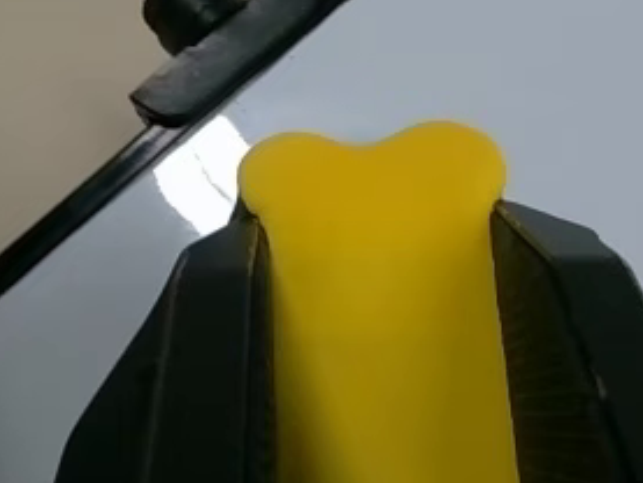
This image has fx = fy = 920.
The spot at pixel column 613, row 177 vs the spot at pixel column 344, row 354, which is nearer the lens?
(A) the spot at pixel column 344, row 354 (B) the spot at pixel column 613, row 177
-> A
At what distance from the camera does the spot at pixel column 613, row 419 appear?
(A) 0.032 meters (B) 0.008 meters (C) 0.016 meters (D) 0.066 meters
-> D
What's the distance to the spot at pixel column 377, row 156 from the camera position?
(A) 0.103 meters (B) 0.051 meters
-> A
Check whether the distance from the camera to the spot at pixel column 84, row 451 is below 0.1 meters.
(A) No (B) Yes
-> B
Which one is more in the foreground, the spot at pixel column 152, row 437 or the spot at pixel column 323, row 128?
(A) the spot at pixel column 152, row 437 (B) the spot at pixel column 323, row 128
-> A
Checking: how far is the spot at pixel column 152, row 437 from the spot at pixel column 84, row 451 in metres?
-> 0.005 meters
